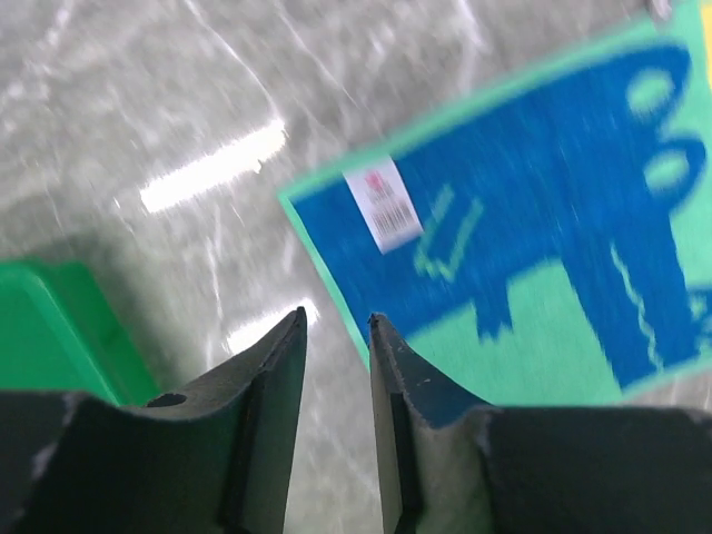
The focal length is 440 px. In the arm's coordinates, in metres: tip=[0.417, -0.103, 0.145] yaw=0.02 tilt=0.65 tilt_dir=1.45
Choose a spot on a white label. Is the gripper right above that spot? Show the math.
White label: pixel (376, 186)
Going straight down, the gripper lands at: (325, 249)
Offset right in the picture ~ 0.032 m
Offset up in the picture ~ 0.039 m
Picture right, in the arm's axes = (cos(yaw), sin(yaw)) = (cos(0.02), sin(0.02)) = (1.000, 0.020)
Picture up, in the arm's axes = (-sin(yaw), cos(yaw)) = (-0.020, 1.000)
Move = offset right * picture right + offset up * picture up = 0.032 * (1.000, 0.020) + 0.039 * (-0.020, 1.000) = (0.031, 0.040) m
Goal = tip + move = (0.417, -0.103) + (0.031, 0.040) = (0.448, -0.063) m
Length of the move = sqrt(0.031**2 + 0.040**2) = 0.051 m
Lined up (within 0.02 m)? 0.051 >= 0.02, so no
